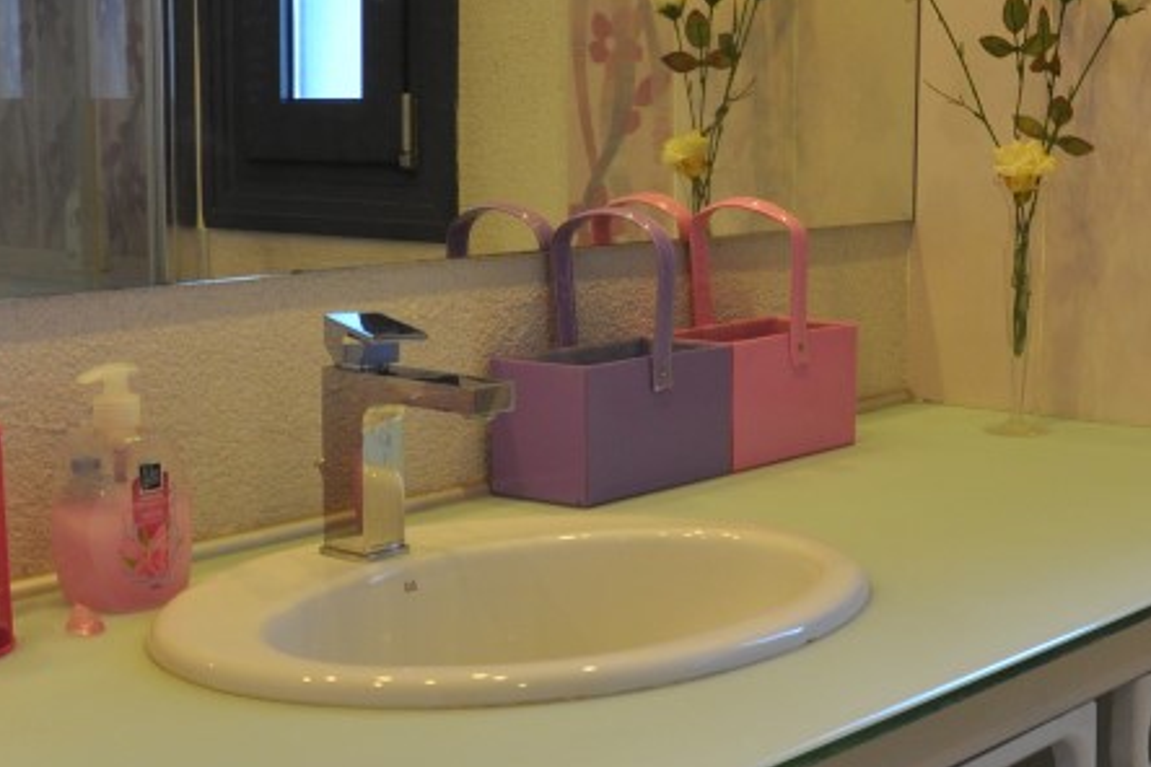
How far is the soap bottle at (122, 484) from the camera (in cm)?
145.6
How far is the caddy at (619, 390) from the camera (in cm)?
188.2
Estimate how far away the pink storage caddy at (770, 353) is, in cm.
204.0
